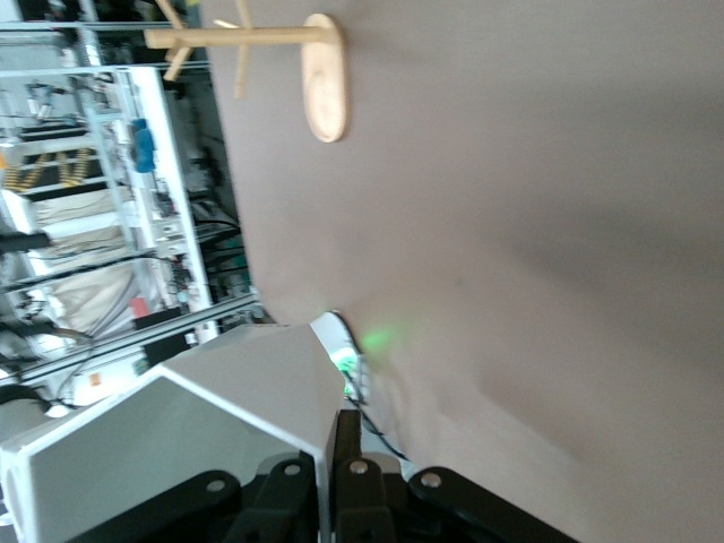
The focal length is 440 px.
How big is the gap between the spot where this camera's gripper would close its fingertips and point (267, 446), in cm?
3.8

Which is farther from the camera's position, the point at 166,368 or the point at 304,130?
the point at 304,130

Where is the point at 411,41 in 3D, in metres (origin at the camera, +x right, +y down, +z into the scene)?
(0.065, -0.326, 0.611)

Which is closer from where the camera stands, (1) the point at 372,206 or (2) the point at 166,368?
(2) the point at 166,368

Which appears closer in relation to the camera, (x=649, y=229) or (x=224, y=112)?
(x=649, y=229)

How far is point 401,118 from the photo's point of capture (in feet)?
2.220

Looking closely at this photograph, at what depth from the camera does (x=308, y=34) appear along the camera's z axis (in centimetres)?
75.2

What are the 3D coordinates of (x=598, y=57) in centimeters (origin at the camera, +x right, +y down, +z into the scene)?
(22.1, -20.4, 40.8)

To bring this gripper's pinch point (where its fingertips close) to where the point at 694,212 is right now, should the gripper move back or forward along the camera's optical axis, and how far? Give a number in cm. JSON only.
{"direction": "forward", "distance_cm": 21.1}

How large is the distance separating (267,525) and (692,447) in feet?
1.662

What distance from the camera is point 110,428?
0.494 ft

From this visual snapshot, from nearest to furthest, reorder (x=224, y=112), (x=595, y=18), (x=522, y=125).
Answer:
(x=595, y=18)
(x=522, y=125)
(x=224, y=112)

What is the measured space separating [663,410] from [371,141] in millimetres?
567

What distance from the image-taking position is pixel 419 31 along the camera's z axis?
593mm

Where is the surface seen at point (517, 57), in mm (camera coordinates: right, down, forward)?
(168, -238, 479)

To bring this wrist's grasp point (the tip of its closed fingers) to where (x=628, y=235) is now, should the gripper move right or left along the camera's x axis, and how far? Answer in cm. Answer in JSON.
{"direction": "right", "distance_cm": 27.1}

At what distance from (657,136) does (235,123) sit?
47.47 inches

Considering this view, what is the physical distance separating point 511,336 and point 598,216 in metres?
0.216

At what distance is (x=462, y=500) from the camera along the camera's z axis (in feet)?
0.329

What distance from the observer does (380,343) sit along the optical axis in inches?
37.10

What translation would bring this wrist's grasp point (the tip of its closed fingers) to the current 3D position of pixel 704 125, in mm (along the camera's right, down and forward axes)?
(286, -180, 188)

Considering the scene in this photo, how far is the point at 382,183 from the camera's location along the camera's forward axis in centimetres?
76.7

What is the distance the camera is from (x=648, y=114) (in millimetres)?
386

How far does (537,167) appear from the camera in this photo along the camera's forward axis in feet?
1.630

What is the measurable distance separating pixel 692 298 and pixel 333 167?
2.196 ft

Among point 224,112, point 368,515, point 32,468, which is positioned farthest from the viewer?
point 224,112

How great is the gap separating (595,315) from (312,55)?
669 mm
